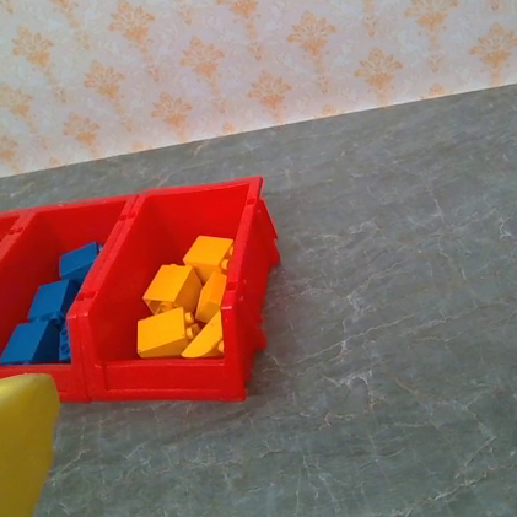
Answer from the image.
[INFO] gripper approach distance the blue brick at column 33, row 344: 24.2 cm
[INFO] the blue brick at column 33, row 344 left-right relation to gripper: Left
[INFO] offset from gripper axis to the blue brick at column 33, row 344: Left 22.2 cm; down 19.5 cm
